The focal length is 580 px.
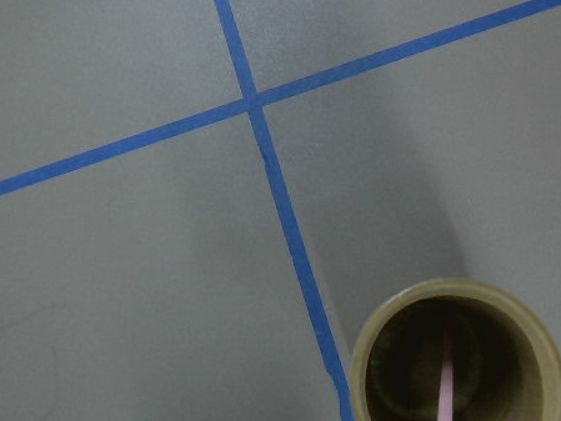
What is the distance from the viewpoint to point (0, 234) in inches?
15.66

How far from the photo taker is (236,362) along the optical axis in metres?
0.36

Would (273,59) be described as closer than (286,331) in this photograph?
No

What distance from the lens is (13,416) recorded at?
1.228ft

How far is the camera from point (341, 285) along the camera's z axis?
35.7cm

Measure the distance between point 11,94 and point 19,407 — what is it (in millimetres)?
212

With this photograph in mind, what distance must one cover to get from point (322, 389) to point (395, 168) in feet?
0.47

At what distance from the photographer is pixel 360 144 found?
14.61 inches

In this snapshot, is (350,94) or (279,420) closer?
(279,420)

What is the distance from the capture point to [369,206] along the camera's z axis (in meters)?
0.36

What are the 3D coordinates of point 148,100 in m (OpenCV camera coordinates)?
(-0.091, -0.076, 0.399)

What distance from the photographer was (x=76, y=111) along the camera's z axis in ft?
1.33

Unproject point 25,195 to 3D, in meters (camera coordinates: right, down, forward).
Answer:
(-0.173, -0.010, 0.400)

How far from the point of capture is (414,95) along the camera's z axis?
14.61 inches

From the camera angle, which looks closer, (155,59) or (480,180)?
(480,180)

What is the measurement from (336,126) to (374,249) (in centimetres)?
8.4

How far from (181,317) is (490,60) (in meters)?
0.26

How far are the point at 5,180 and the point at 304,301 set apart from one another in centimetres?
22.2

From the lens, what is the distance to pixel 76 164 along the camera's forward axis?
39.9 cm

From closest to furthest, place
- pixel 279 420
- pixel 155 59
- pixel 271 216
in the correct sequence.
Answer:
pixel 279 420, pixel 271 216, pixel 155 59

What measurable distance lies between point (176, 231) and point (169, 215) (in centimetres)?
1.2

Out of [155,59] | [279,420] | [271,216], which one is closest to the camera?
[279,420]

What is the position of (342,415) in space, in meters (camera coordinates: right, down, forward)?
(0.037, 0.121, 0.344)
